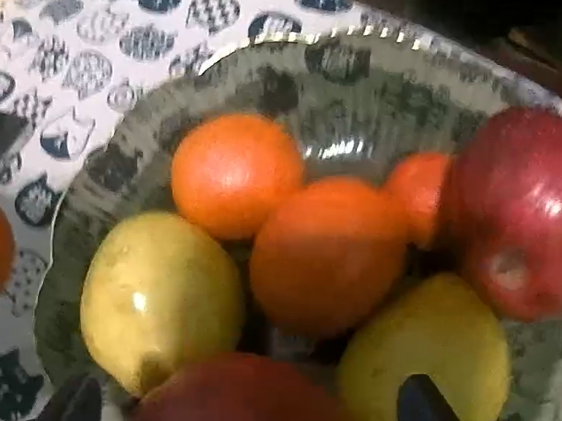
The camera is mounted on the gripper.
- What width must the gripper clear to close on the orange seen at 328,256 in m?
= 0.049
- Quick one: the red apple seen at 530,207 or the orange seen at 328,256, which is farther out from the camera?
= orange
- how far between the orange seen at 328,256 and the red apple seen at 530,207
Measure in m.
= 0.069
